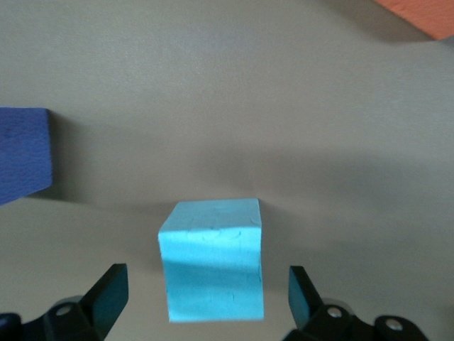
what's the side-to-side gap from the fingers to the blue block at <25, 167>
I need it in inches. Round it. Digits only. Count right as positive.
-5
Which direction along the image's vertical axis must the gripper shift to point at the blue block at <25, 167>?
up
